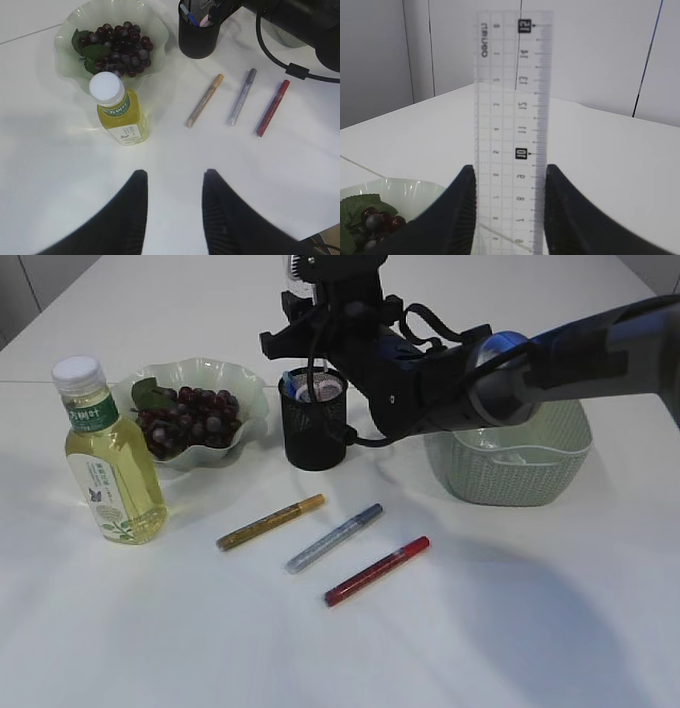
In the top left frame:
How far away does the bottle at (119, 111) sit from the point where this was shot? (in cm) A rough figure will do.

~35 cm

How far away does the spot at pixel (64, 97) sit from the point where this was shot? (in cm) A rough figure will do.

~53 cm

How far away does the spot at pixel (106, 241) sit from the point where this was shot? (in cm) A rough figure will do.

~7 cm

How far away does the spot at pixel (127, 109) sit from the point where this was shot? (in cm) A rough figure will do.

~36 cm

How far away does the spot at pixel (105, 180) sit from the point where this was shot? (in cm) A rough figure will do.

~48 cm

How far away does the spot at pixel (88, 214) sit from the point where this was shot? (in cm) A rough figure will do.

~46 cm

